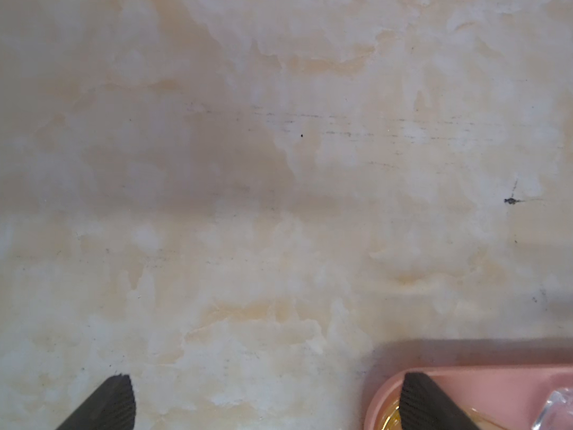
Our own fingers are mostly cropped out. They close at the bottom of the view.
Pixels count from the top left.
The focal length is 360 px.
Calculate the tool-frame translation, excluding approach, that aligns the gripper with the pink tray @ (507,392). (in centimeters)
Right 14.6cm / down 10.4cm

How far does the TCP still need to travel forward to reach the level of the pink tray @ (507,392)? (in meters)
Approx. 0.076m

